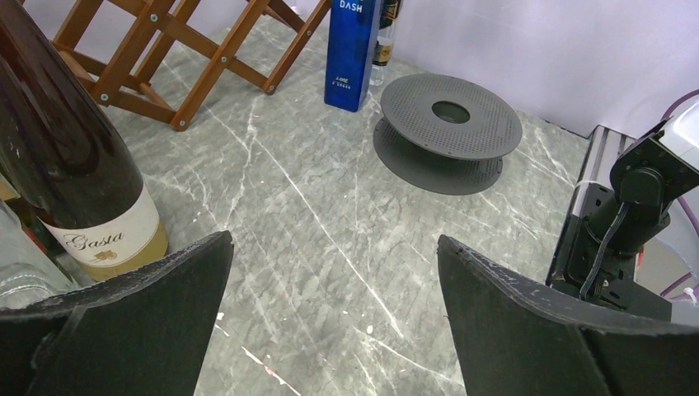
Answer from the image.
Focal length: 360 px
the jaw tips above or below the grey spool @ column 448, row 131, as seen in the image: Below
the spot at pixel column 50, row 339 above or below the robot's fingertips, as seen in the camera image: Below
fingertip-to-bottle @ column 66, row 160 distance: 198 mm
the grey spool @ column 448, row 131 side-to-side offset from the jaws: Right 132 mm
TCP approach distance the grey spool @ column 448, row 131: 281 mm
